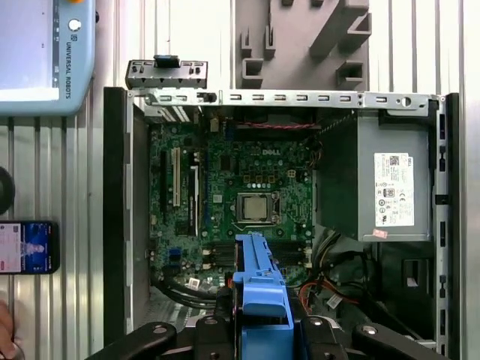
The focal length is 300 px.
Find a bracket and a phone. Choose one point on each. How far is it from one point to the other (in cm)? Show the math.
Bracket: at (259, 282), depth: about 14.2 cm
Phone: at (26, 247), depth: about 43.5 cm
Gap in the image plane: about 32.9 cm
Depth gap = 43.5 - 14.2 = 29.3 cm
Straight-line distance = sqrt(gap in the image plane^2 + depth gap^2) = sqrt(32.9^2 + 29.3^2) = 44.1 cm
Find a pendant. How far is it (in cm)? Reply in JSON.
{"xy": [45, 53], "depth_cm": 41.7}
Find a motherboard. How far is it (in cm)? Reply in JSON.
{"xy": [247, 187], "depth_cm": 44.5}
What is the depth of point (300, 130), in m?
0.401
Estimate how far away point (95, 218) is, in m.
0.454
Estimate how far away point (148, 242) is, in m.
0.434
